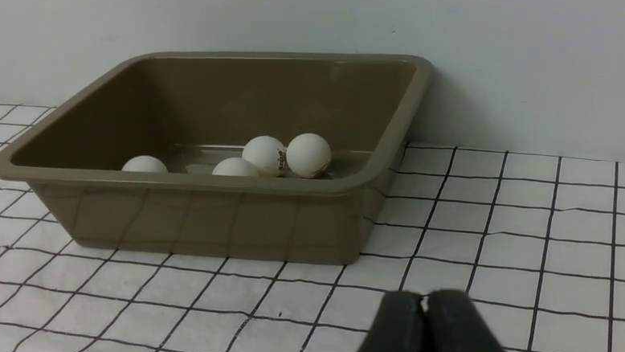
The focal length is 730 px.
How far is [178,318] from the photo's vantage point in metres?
0.531

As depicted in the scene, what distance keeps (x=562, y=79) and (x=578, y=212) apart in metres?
0.117

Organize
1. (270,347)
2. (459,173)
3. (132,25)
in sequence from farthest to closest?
(132,25)
(459,173)
(270,347)

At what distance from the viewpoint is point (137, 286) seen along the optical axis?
571 mm

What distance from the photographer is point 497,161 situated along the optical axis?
64.5 cm

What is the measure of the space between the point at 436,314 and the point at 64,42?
803 mm

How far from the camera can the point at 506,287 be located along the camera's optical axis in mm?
499

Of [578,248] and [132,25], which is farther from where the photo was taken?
[132,25]

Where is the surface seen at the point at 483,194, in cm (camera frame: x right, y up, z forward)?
(14.4, -1.6, 60.4)

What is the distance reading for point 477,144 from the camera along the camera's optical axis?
2.198 ft

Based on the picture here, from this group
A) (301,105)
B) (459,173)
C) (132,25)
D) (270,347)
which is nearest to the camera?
(270,347)

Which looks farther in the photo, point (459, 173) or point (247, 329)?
point (459, 173)

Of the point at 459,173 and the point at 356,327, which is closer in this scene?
the point at 356,327

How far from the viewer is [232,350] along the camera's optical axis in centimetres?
49.3

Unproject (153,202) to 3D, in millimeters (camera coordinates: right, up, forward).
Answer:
(-115, -19, 553)

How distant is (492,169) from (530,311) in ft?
0.617

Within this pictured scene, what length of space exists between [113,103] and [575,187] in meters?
0.419

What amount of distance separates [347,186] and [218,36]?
32.0 centimetres

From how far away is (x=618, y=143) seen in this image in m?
0.605

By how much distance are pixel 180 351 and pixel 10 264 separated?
0.205 m

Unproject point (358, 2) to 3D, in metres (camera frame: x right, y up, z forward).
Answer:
(0.041, 0.155, 0.646)

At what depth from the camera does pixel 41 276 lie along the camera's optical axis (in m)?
0.605

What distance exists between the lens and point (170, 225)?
569 mm
